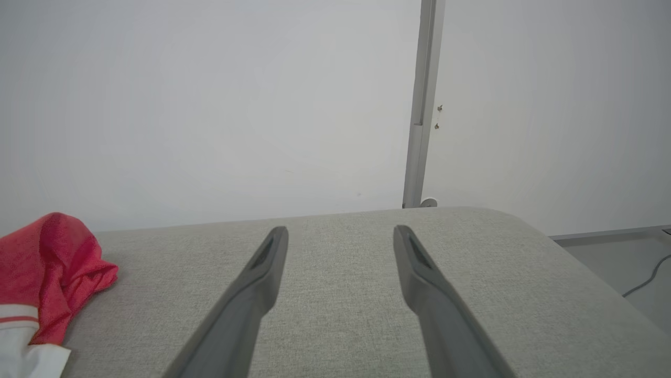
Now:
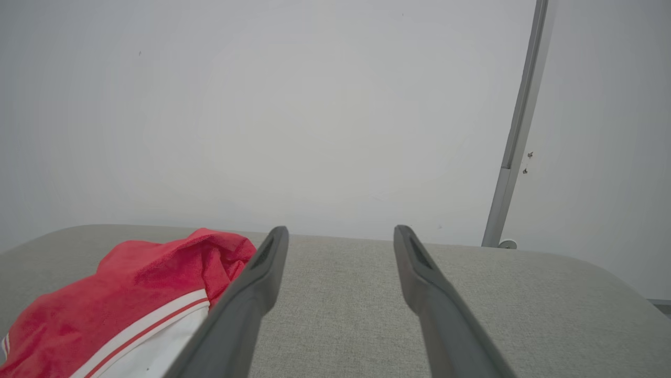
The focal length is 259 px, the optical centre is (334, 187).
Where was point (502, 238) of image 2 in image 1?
[423, 197]
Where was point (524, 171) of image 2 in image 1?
[436, 126]
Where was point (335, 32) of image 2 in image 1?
out of view
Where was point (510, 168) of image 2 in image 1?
[422, 124]
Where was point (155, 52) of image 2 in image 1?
out of view
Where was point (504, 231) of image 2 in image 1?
[423, 190]
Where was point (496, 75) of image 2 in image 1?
[397, 21]
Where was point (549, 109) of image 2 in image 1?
[454, 59]
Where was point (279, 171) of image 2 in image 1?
[165, 153]
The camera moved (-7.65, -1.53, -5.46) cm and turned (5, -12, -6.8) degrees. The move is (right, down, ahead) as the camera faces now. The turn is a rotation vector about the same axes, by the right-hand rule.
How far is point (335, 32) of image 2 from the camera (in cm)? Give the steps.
In image 1: out of view, so can't triangulate
Estimated depth ≈ 48.2 cm
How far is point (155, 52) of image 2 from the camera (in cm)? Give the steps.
In image 1: out of view, so can't triangulate
Estimated depth ≈ 52.7 cm
